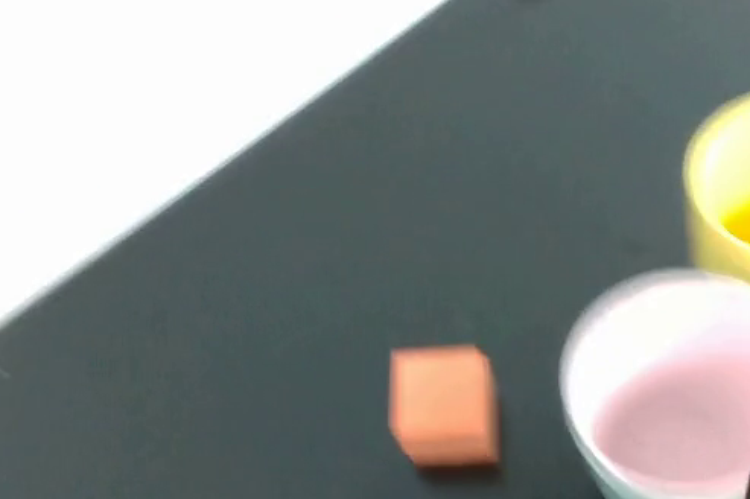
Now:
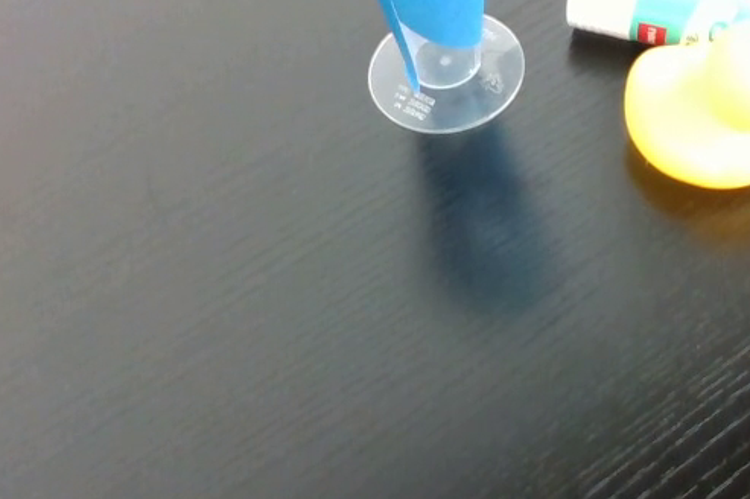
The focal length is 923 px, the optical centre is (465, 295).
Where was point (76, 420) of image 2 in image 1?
out of view
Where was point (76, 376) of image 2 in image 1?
out of view
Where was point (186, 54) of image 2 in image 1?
out of view
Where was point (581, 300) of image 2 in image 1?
out of view
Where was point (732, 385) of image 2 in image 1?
out of view
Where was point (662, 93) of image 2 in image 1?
out of view
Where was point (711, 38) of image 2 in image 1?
out of view
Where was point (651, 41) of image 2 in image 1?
out of view
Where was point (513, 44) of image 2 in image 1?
out of view
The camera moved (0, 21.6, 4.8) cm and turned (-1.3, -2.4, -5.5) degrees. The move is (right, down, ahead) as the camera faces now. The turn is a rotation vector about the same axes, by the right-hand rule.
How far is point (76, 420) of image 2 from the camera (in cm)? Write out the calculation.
Match in image 1: out of view, so can't triangulate
Estimated depth ≈ 25.9 cm
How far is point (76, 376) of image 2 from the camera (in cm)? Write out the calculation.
Match in image 1: out of view, so can't triangulate
Estimated depth ≈ 26.6 cm
